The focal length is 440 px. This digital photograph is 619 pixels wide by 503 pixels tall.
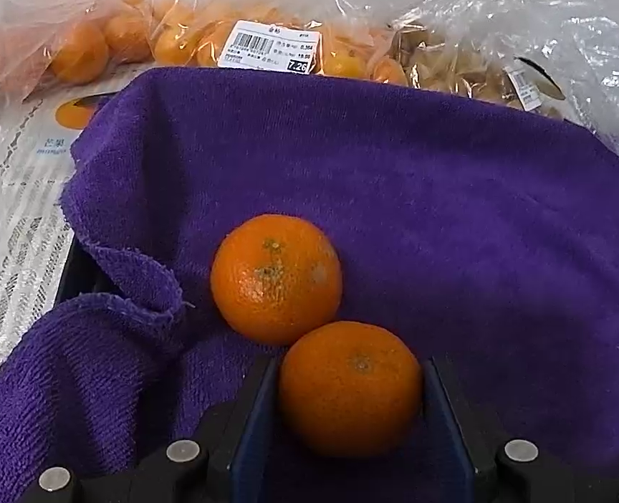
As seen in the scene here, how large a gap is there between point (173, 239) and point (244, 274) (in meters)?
0.05

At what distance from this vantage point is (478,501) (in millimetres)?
66

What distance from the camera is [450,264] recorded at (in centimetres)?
17.9

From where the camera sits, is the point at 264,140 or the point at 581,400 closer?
the point at 581,400

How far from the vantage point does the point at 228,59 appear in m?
0.25

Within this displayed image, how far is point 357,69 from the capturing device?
0.25m

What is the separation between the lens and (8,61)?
0.18m

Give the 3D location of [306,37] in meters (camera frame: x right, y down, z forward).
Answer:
(-0.004, -0.131, 0.248)

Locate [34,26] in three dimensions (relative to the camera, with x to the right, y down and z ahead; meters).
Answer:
(-0.162, -0.128, 0.193)

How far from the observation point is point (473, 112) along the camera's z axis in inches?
8.64

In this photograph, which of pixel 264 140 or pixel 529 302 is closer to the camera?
pixel 529 302

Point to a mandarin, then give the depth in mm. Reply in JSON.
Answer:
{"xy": [349, 389], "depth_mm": 102}

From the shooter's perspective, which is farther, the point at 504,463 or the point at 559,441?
the point at 559,441

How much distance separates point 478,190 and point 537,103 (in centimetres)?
9.5

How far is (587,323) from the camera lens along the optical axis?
0.17 meters

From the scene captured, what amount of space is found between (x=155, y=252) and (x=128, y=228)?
16 millimetres

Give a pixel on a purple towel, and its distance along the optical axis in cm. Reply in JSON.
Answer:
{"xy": [430, 188], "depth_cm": 21.2}

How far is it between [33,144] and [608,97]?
364 millimetres

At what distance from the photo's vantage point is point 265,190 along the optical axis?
192 millimetres
